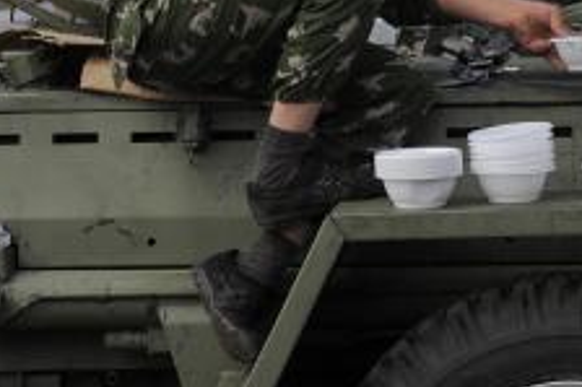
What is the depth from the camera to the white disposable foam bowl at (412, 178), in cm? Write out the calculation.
Opposite edges: (373, 170), (463, 170)
Physical span parallel to the image plane ≈ 16.8 cm
Span in the image = 463 − 373 = 90 px
Focal length ≈ 2240 px
Distance from the camera = focal length × physical span ÷ span in the image = 2240 × 16.8 ÷ 90 = 418.1 cm
